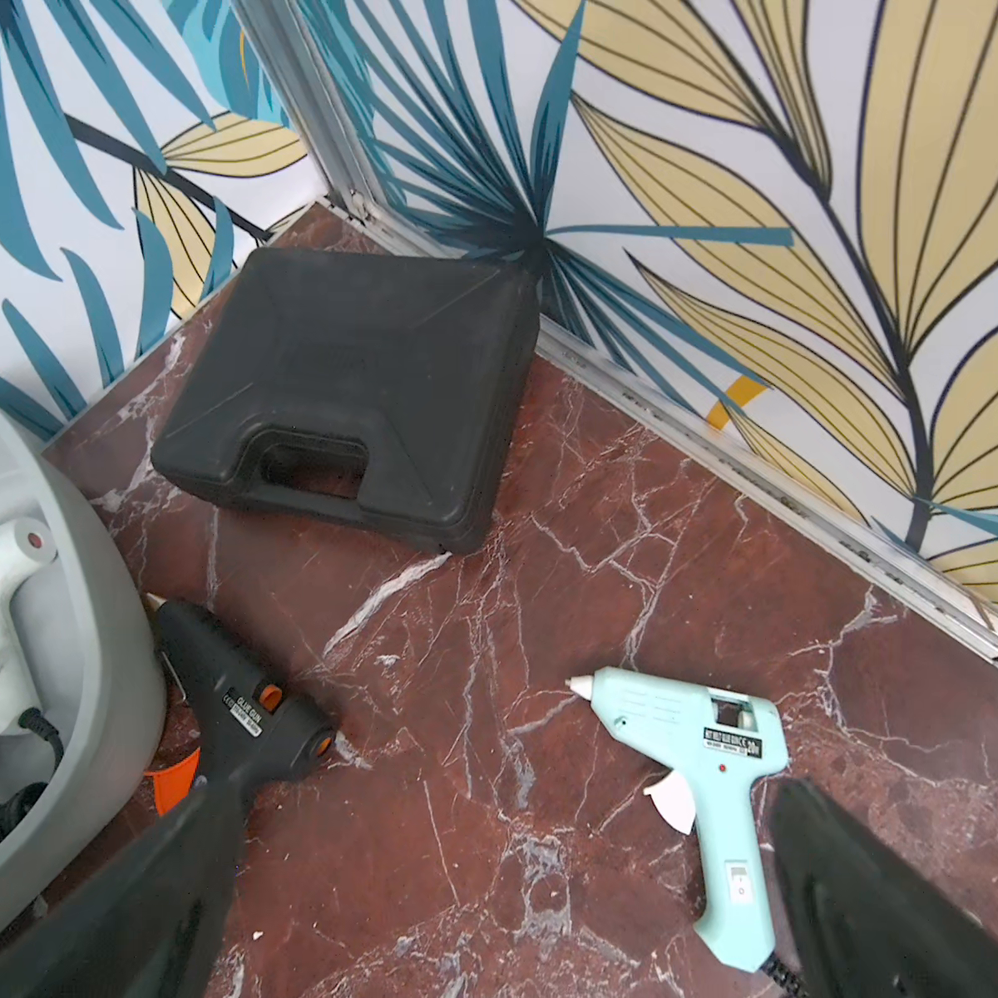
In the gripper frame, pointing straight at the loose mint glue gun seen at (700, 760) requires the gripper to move down.
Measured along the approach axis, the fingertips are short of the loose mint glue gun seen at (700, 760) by 0.137 m.
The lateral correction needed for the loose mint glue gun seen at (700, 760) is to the right.
